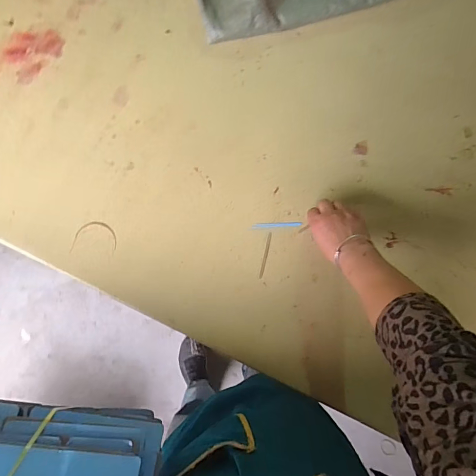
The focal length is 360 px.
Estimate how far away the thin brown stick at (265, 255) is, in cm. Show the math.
Edges: (270, 232), (260, 278)
True size ≈ 9.0 cm
Apparent size = √((270 − 260)² + (278 − 232)²) = 47 px
Distance from the camera = focal length × true size / apparent size = 360 × 9.0 / 47 = 68.9 cm
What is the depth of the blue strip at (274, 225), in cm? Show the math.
Edges: (252, 226), (302, 224)
True size ≈ 9.4 cm
Apparent size = √((302 − 252)² + (226 − 224)²) = 50 px
Distance from the camera = focal length × true size / apparent size = 360 × 9.4 / 50 = 67.7 cm
